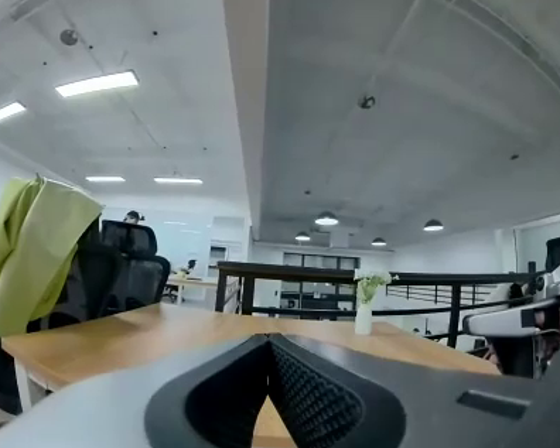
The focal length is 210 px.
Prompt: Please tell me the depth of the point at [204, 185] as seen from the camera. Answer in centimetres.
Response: ~560.1 centimetres.

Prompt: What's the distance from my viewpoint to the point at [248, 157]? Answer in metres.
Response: ~2.266 metres.

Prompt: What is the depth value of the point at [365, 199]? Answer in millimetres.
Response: ~5514 millimetres.

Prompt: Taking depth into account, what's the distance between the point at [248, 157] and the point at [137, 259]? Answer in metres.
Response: ~1.640 metres.

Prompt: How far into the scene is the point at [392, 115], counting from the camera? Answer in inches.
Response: ~115.6 inches.

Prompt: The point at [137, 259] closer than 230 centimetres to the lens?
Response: Yes.

